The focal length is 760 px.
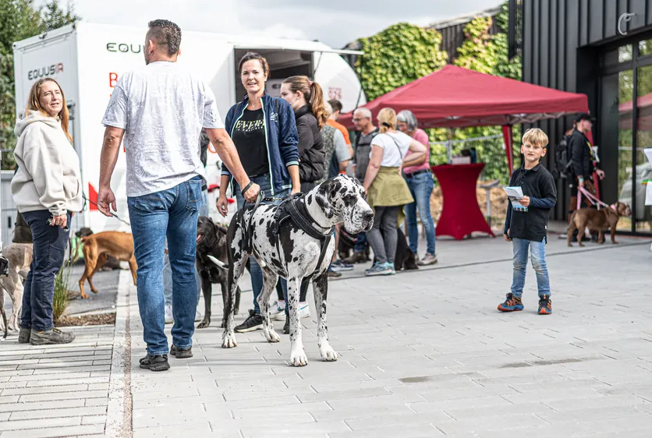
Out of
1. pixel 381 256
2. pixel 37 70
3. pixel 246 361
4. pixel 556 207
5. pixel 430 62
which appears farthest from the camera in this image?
pixel 430 62

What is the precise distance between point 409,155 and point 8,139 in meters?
11.1

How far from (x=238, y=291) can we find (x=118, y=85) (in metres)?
2.01

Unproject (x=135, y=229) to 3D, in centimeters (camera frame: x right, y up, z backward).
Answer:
(-111, -6, -439)

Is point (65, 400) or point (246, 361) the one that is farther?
point (246, 361)

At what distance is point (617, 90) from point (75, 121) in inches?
339

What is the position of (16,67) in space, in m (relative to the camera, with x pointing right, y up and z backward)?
(-4.57, 2.24, -11.17)

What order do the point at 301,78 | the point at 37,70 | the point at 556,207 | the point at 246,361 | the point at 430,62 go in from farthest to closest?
the point at 430,62 > the point at 556,207 > the point at 37,70 > the point at 301,78 > the point at 246,361

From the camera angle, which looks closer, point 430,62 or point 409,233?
point 409,233

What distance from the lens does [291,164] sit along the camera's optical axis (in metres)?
5.46

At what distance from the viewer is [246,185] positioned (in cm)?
463

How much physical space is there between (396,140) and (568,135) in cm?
439

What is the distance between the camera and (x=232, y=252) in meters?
5.23

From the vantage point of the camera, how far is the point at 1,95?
16.8 meters

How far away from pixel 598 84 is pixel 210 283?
31.3 ft

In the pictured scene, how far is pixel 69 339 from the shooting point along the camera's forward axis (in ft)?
17.6

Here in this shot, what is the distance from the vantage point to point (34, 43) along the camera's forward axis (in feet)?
34.7

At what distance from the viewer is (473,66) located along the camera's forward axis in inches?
814

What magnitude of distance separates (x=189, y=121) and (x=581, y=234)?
783 cm

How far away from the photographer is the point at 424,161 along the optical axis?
9.45 metres

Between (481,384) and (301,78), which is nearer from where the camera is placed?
(481,384)

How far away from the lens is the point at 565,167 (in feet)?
38.3

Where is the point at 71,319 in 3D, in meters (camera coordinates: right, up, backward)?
(-2.15, -0.85, -6.39)
